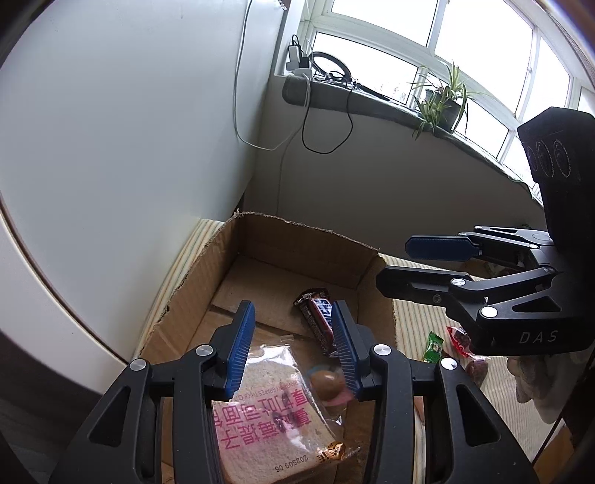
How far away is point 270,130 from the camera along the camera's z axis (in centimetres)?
57.1

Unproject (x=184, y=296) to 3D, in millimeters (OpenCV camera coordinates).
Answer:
(-88, 43, 161)

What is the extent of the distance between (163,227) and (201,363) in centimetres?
18.9

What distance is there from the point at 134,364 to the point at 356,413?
0.17 meters

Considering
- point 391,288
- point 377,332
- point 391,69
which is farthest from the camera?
point 391,69

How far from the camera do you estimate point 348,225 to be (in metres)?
0.74

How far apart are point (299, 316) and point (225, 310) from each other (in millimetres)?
73

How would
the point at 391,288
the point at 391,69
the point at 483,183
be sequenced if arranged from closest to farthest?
the point at 391,288
the point at 483,183
the point at 391,69

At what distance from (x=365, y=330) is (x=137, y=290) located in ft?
0.64

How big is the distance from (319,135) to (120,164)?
0.54m

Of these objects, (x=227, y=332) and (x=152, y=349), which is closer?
(x=227, y=332)

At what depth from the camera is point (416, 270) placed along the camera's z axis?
0.11 metres

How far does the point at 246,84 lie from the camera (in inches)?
13.30

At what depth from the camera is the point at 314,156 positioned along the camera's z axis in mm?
608

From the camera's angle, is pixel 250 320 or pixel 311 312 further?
pixel 311 312

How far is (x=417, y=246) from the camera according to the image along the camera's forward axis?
160 mm

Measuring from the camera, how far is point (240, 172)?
0.50 meters

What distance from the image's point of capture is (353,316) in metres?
0.24

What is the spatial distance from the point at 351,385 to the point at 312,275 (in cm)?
19.4

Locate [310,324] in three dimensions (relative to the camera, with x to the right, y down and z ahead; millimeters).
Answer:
(12, 78, 208)

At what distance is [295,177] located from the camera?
65.1 cm

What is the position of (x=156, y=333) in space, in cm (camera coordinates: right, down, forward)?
(-9.5, 6.2, 12.6)

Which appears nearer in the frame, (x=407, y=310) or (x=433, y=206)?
(x=407, y=310)
